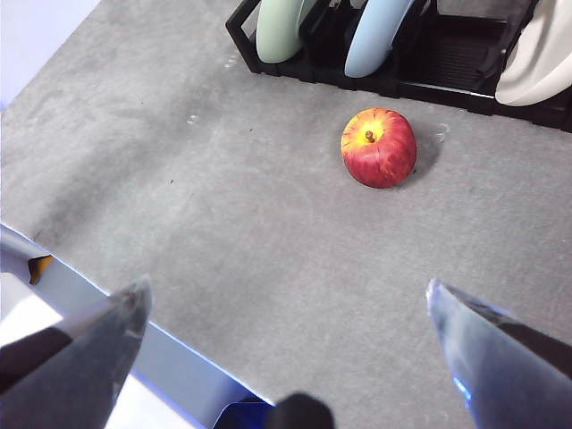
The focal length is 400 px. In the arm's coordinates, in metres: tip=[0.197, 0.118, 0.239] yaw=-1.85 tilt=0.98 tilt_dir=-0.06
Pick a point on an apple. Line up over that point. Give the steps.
Apple: at (380, 147)
Going straight down, the gripper lands at: (378, 399)
Error right in the picture ~ 0.031 m
Error up in the picture ~ 0.192 m
Picture right, in the arm's axes = (cos(yaw), sin(yaw)) = (cos(-1.85), sin(-1.85)) = (-0.276, -0.961)
Picture up, in the arm's axes = (-sin(yaw), cos(yaw)) = (0.961, -0.276)
Move = error right * picture right + error up * picture up = 0.031 * (-0.276, -0.961) + 0.192 * (0.961, -0.276) = (0.176, -0.083) m
Target = tip + move = (0.197, 0.118) + (0.176, -0.083) = (0.373, 0.035) m
Length of the move = sqrt(0.176**2 + (-0.083)**2) = 0.195 m
Already lined up (within 0.02 m)? 0.195 >= 0.02, so no
